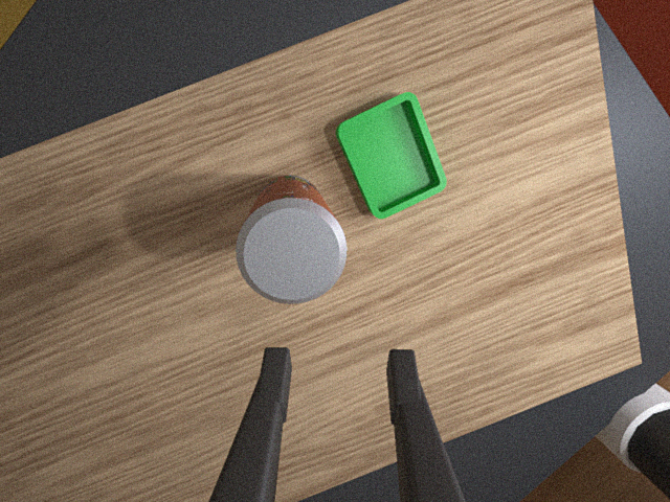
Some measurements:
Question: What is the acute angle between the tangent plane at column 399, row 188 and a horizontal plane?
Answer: 0°

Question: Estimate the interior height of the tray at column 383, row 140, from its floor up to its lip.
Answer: 1.2 centimetres

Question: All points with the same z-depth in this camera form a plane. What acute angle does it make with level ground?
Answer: 17°

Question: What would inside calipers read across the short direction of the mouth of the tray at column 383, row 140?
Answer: 5.3 centimetres

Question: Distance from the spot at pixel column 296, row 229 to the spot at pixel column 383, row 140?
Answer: 15.2 centimetres

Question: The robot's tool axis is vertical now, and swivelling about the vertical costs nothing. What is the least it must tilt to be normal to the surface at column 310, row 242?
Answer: 0°

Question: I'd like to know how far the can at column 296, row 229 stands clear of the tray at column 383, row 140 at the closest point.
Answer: 3.0 centimetres

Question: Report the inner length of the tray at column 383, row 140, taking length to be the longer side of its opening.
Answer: 6.9 centimetres

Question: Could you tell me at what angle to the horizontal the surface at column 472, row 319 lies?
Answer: 0°

